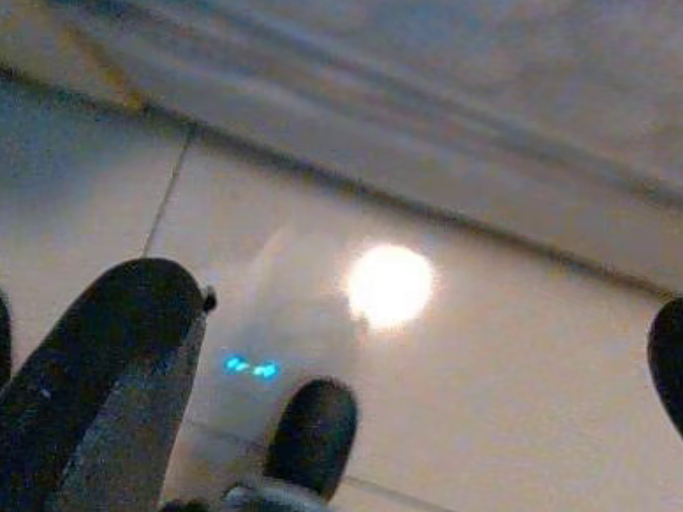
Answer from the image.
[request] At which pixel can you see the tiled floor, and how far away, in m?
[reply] (518, 370), 0.653 metres
